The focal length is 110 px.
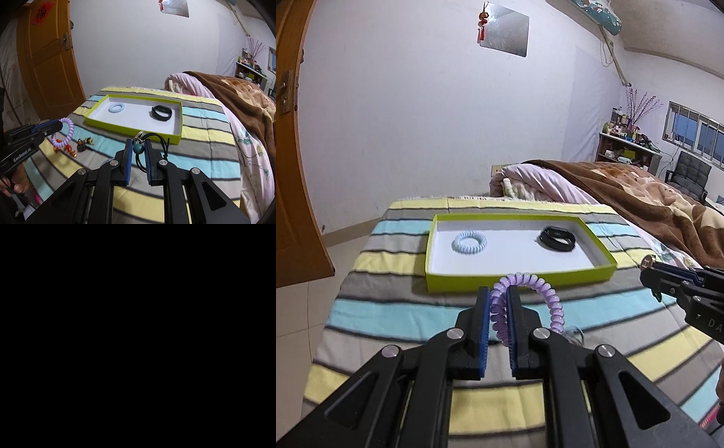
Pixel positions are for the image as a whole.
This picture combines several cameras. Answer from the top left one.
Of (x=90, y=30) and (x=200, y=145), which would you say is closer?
(x=200, y=145)

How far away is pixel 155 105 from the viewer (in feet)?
1.20

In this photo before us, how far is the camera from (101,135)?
10.96 inches

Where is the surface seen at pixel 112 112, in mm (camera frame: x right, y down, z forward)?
(-83, -10, 355)

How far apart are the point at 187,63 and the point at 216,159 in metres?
1.45

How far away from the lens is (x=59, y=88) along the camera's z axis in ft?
3.10

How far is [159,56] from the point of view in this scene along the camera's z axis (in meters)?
1.18

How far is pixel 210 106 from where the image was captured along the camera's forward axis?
0.34 m

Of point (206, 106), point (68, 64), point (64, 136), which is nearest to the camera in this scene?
point (64, 136)

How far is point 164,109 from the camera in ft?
1.09

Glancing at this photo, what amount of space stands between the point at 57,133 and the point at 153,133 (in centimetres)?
33.9

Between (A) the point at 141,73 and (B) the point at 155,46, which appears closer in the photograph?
(B) the point at 155,46

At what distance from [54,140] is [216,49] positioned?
2025mm

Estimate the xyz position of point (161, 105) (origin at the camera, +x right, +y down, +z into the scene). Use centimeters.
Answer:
(8.2, -3.6, 35.5)

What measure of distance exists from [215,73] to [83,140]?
6.633 feet

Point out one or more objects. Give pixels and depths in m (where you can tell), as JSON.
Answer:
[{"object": "round metal charm", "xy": [138, 136], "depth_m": 0.125}, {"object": "striped cloth", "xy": [198, 137], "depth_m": 0.243}, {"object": "brown blanket", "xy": [241, 96]}, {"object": "teal bead", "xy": [138, 149], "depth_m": 0.108}, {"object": "wooden door", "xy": [48, 60]}, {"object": "pale blue spiral tie", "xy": [116, 107]}]

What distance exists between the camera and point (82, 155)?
0.23m

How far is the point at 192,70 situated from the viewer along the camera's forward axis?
4.305 ft
